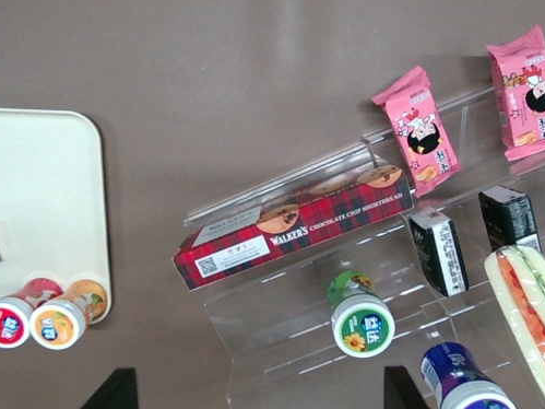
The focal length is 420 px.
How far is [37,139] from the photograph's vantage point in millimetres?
509

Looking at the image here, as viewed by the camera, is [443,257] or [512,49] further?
[512,49]

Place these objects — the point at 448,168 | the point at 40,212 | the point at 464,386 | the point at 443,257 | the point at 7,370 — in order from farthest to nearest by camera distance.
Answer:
the point at 7,370, the point at 40,212, the point at 448,168, the point at 443,257, the point at 464,386

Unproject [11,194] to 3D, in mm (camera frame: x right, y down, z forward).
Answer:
(-317, -12, 524)

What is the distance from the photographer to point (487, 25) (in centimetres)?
47.1

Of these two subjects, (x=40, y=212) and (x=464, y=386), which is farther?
(x=40, y=212)

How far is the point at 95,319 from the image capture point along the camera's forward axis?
53.1 cm

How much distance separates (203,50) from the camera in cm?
48.7

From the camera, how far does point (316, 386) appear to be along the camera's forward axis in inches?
19.27

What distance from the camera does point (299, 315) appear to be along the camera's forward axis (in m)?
0.54

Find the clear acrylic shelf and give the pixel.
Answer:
(375, 291)

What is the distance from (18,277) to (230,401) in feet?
1.09

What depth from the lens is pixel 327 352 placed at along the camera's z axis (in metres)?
0.55

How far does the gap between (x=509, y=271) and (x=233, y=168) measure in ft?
1.03

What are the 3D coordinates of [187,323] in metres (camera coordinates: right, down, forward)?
(-0.112, 0.157, 0.553)

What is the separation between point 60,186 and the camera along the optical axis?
1.706 feet

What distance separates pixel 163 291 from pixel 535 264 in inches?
16.55

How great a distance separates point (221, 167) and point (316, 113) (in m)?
0.13
